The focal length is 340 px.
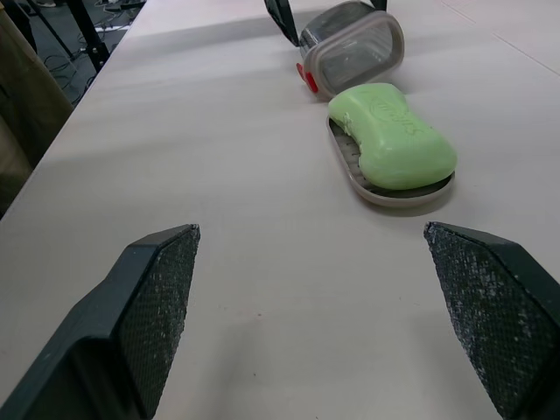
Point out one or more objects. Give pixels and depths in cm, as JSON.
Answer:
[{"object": "shallow grey case tray", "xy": [389, 195], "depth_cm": 16.5}]

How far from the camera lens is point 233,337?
4.54 inches

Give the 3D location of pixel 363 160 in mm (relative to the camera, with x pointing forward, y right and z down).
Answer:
(173, 42, -25)

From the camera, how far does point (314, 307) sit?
0.411 ft

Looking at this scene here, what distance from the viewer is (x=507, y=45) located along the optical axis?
1.006 ft

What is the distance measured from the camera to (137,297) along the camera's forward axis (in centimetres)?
6.3

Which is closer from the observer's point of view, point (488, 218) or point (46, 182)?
point (488, 218)

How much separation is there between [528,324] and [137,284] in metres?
0.072

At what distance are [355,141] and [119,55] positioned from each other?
0.322 metres

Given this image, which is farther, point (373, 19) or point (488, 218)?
point (373, 19)

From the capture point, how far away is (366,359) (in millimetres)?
109

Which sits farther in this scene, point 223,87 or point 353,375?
point 223,87

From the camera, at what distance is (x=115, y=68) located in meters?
0.349

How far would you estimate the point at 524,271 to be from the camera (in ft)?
0.220

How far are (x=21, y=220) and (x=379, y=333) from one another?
0.187 meters

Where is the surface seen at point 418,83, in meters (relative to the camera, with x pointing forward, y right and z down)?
(0.257, 0.104, -0.096)

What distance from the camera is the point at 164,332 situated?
0.075 metres

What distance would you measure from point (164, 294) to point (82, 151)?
195 millimetres
